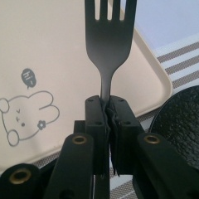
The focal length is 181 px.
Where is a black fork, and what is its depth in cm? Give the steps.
Pixel: (109, 37)
Opposite edges: (87, 51), (129, 51)
Size in pixels = 129 - 87 = 42 px
Physical size ≈ 2.3 cm
Depth = focal length * physical size / size in pixels = 181 * 2.3 / 42 = 9.9 cm
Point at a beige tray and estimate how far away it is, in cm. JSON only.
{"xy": [37, 50], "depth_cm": 27.7}
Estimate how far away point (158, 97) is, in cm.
25.3
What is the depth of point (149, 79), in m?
0.263
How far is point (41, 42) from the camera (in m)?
0.282
